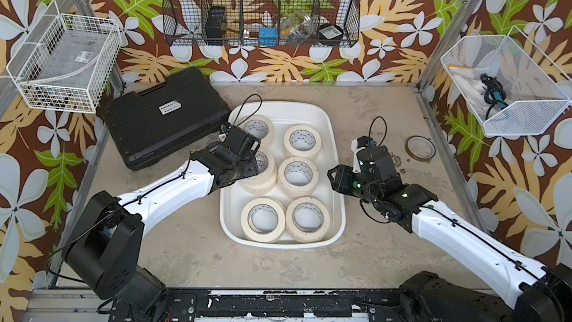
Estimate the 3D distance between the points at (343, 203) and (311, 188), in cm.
9.4
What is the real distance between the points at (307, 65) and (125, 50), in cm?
67.4
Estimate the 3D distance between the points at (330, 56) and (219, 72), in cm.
42.5
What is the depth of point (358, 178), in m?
0.73
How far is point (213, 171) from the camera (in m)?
0.61
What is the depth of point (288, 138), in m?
0.99
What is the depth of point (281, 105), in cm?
105.3
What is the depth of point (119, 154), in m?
0.99
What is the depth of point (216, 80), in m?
1.28
